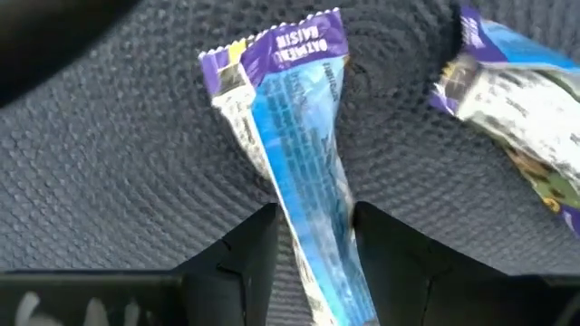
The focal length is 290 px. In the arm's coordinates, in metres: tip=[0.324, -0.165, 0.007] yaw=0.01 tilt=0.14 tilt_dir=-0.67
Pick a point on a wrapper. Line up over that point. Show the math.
Wrapper: pixel (313, 213)
Going straight down, the gripper lands at: (319, 216)
Offset right in the picture ≈ -0.003 m
Offset up in the picture ≈ 0.005 m
Picture right, in the arm's axes = (cos(yaw), sin(yaw)) = (cos(0.01), sin(0.01)) = (1.000, 0.010)
Picture up, in the arm's axes = (-sin(yaw), cos(yaw)) = (-0.010, 1.000)
Move = offset right × picture right + offset up × picture up = -0.003 × (1.000, 0.010) + 0.005 × (-0.010, 1.000) = (-0.003, 0.005) m
Target = tip + move = (0.324, -0.165) + (-0.003, 0.005) = (0.321, -0.160) m
Length of the move = √((-0.003)² + 0.005²) = 0.006 m
Lined up to begin with (within 0.02 m)? 0.006 < 0.02, so yes
